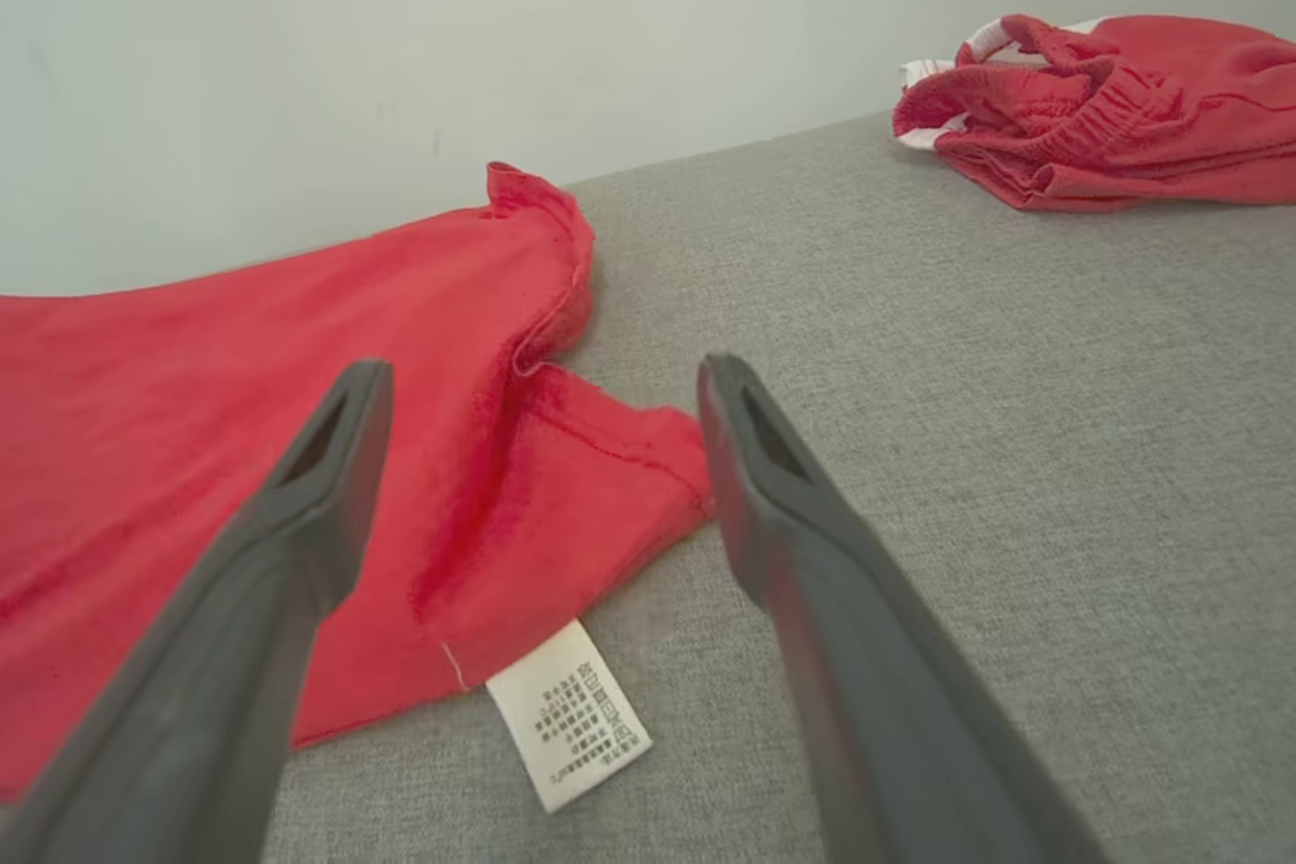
[INFO] distance from camera to the white printed label seen at (568, 718): 169 mm.
[INFO] the white printed label seen at (568, 718) width estimate: 25 mm.
